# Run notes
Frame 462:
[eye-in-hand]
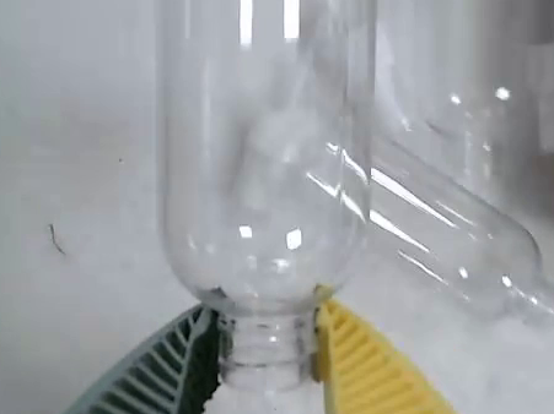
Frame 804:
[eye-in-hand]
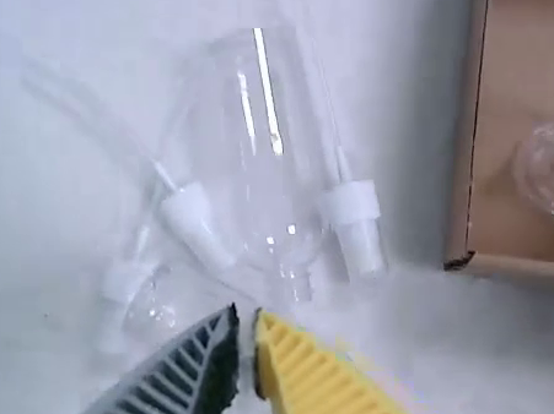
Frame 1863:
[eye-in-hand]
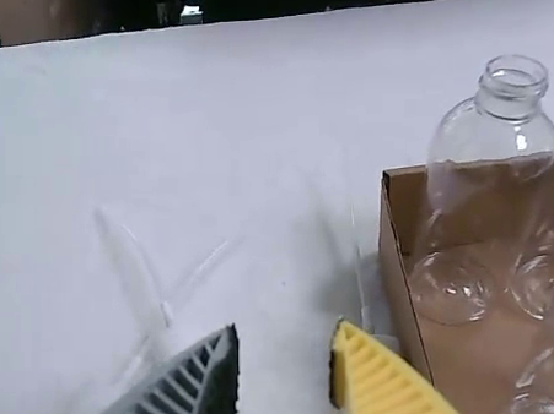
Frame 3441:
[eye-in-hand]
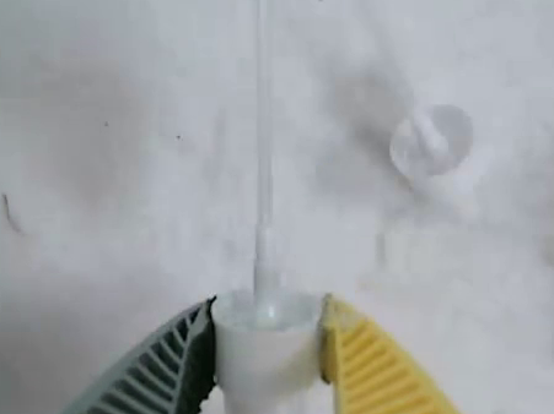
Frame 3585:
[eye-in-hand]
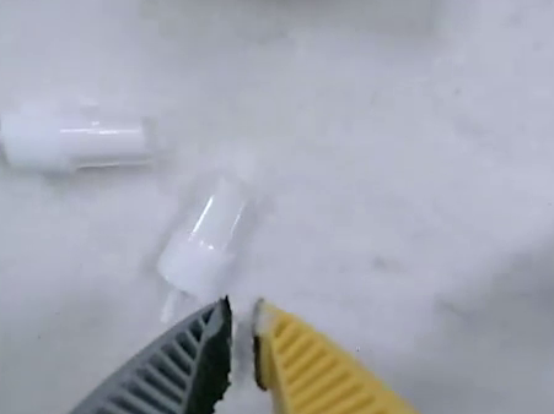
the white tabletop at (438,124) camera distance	8.0 inches
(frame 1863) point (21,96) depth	15.3 inches
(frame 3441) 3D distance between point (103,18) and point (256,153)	2.4 inches
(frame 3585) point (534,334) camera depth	9.4 inches
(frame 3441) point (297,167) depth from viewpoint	7.3 inches
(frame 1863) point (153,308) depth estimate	10.1 inches
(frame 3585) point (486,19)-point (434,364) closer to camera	point (486,19)
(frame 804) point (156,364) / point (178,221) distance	6.3 inches
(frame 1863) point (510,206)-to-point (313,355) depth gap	1.4 inches
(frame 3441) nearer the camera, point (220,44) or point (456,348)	point (220,44)
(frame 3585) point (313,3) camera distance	7.3 inches
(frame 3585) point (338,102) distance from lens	7.7 inches
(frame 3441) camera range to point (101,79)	6.9 inches
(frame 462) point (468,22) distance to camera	8.5 inches
